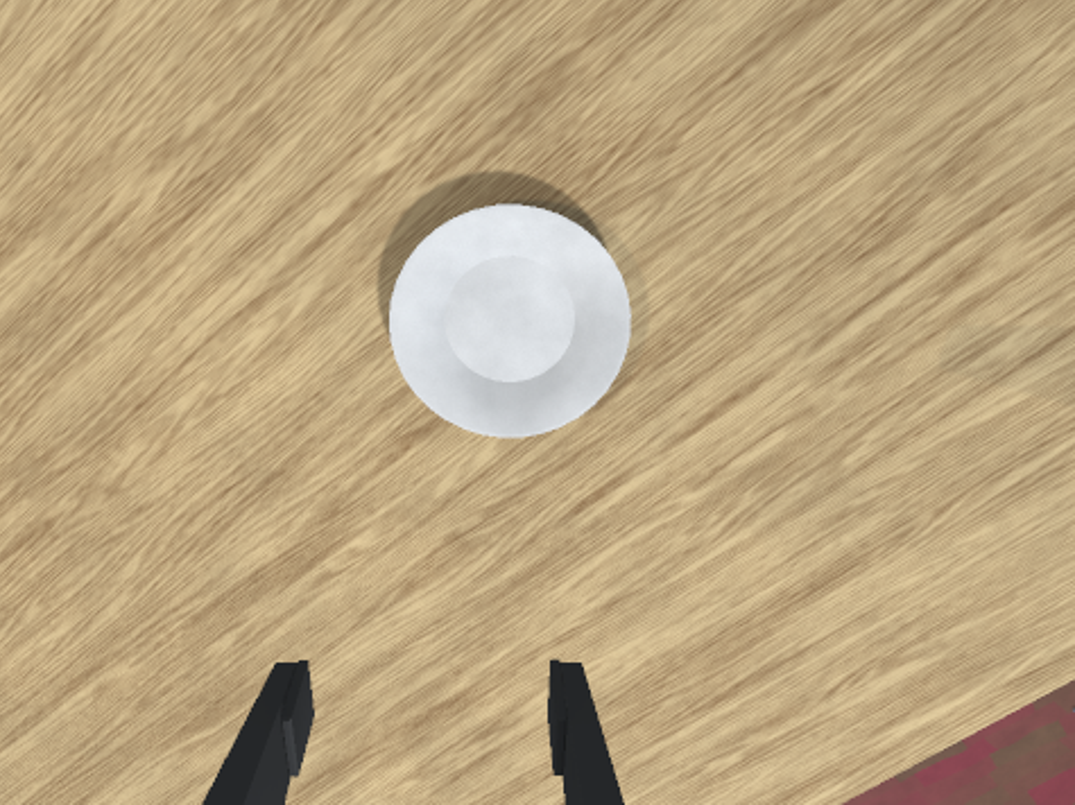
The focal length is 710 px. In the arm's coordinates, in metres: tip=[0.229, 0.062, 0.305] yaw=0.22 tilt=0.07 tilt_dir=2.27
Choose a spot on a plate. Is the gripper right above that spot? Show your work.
Plate: at (510, 322)
Spot straight below the gripper: (482, 306)
Gap right in the image ≈ 0.016 m
Gap up in the image ≈ -0.009 m
Image right, in the arm's axes = (cos(yaw), sin(yaw)) = (cos(0.22), sin(0.22)) = (0.976, 0.218)
Image up, in the arm's axes = (-sin(yaw), cos(yaw)) = (-0.218, 0.976)
Move = gap right × image right + gap up × image up = 0.016 × (0.976, 0.218) + (-0.009) × (-0.218, 0.976) = (0.018, -0.005) m
Target = tip + move = (0.229, 0.062) + (0.018, -0.005) = (0.247, 0.057) m
Length of the move = √(0.018² + (-0.005)²) = 0.019 m
Lined up (within 0.02 m)? 0.019 < 0.02, so yes
